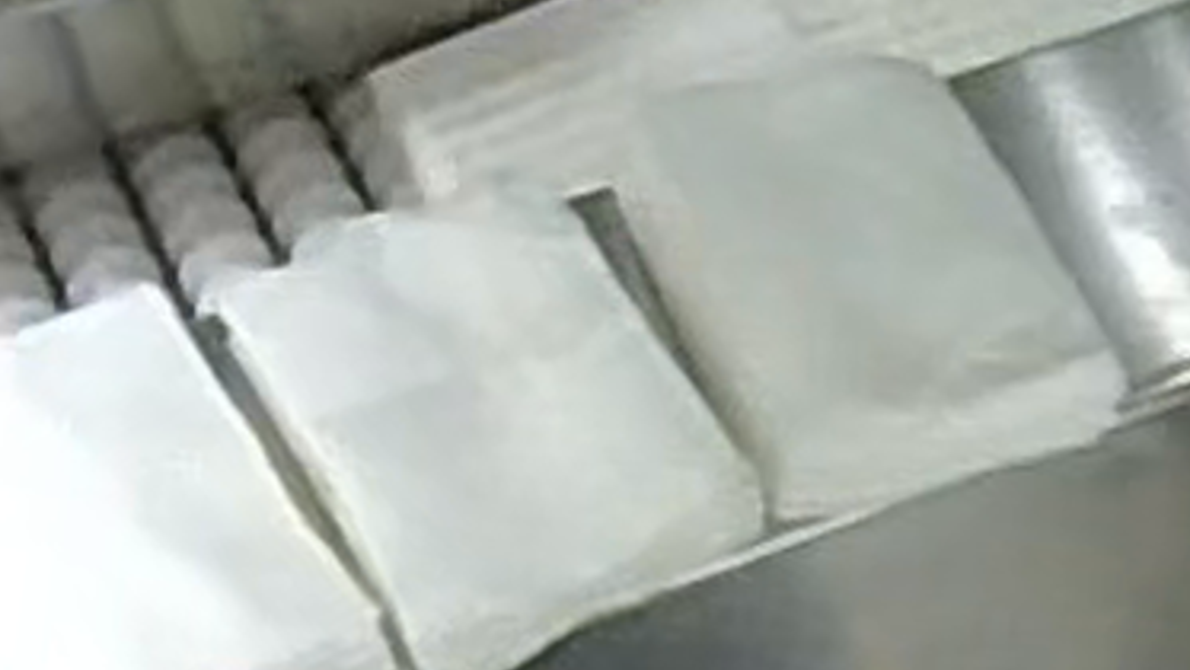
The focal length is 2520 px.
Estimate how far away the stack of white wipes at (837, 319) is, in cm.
51.0
